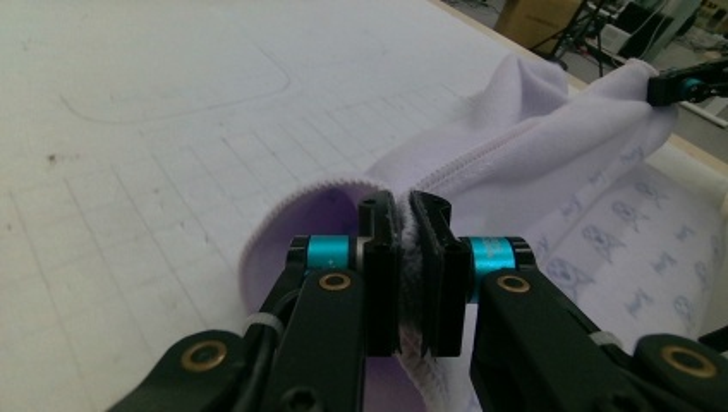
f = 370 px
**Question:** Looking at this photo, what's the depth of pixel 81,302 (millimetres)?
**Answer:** 137 mm from the camera.

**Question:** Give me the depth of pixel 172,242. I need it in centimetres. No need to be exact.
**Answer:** The depth is 16 cm.

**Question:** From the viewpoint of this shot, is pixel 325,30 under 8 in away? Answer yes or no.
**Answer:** no

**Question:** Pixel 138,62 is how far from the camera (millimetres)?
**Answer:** I'd estimate 253 mm.

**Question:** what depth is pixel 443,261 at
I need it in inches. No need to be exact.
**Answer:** 3 in.

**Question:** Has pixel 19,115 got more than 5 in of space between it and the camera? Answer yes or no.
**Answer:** yes

